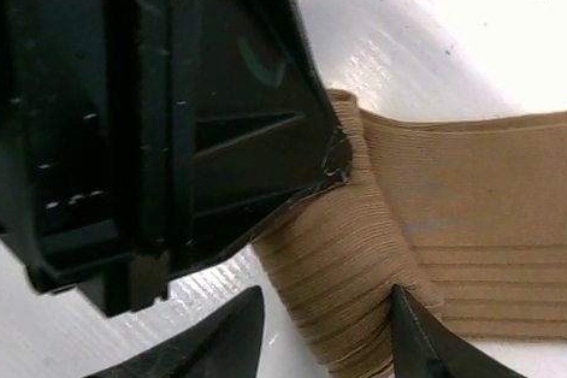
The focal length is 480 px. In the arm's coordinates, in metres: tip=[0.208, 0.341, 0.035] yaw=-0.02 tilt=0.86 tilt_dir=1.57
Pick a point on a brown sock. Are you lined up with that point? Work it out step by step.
Brown sock: pixel (563, 225)
Where the gripper would land, going straight down: (325, 300)
Gap right in the picture ~ 0.083 m
Gap up in the picture ~ 0.024 m
Picture right, in the arm's axes = (cos(yaw), sin(yaw)) = (cos(-0.02), sin(-0.02)) = (1.000, -0.020)
Picture up, in the arm's axes = (-sin(yaw), cos(yaw)) = (0.020, 1.000)
Move = gap right * picture right + gap up * picture up = 0.083 * (1.000, -0.020) + 0.024 * (0.020, 1.000) = (0.083, 0.022) m
Target = tip + move = (0.208, 0.341) + (0.083, 0.022) = (0.291, 0.363) m
Length of the move = sqrt(0.083**2 + 0.022**2) = 0.086 m
Lined up (within 0.02 m)? 0.086 >= 0.02, so no
